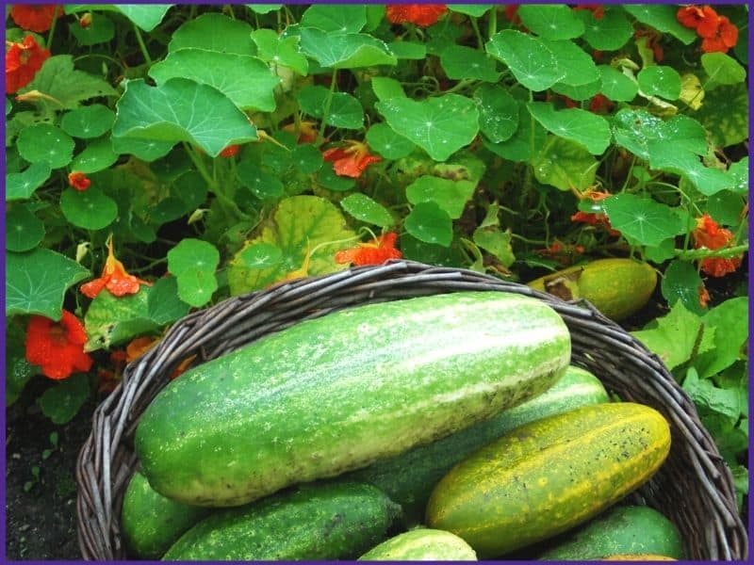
1. longest dimension the pale green cucumber at <346, 394>
Use centimeters.
28 centimeters
2. How much does the nasturtium leaf at <182, 116> measure along its longest side, in centimeters?
10 centimeters
3. Actual length of the round green leaf at <434, 122>, please. Use centimeters.
8 centimeters
4. Camera-wise, the pale green cucumber at <346, 394> or the round green leaf at <434, 122>, which is closer?
the pale green cucumber
